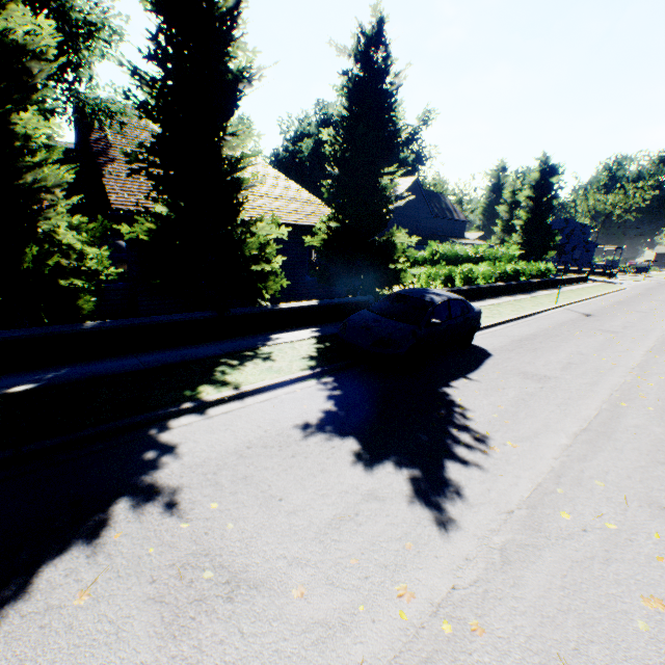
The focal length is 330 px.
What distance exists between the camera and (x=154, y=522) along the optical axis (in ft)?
11.3

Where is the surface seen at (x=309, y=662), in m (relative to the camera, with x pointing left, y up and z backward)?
(0.17, -2.35, -2.37)

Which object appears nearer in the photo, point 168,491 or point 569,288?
point 168,491

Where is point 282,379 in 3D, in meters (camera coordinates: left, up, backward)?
(1.03, -0.97, -6.79)

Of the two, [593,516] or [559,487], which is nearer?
[593,516]

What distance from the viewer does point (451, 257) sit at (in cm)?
2791

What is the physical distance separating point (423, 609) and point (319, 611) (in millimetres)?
862

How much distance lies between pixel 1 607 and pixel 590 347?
1375 cm

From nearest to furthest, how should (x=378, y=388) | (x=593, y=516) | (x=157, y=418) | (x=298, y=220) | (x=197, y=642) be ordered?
(x=197, y=642)
(x=593, y=516)
(x=157, y=418)
(x=378, y=388)
(x=298, y=220)

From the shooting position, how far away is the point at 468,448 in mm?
5000

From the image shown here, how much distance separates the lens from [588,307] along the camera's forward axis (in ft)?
62.5

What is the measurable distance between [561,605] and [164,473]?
4302 mm

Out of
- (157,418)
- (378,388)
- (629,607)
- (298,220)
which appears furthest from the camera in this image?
(298,220)

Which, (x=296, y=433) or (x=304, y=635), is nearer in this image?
(x=304, y=635)

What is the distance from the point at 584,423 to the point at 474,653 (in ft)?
16.2

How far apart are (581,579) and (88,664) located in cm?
407

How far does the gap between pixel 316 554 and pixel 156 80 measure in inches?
413

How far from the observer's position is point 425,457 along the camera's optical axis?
4.72 m

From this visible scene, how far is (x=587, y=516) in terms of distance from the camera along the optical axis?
12.5ft

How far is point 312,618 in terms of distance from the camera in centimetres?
264

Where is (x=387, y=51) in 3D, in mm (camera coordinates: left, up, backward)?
(-1976, 10183, -12047)

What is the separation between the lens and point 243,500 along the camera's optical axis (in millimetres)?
3789

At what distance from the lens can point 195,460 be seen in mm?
4410
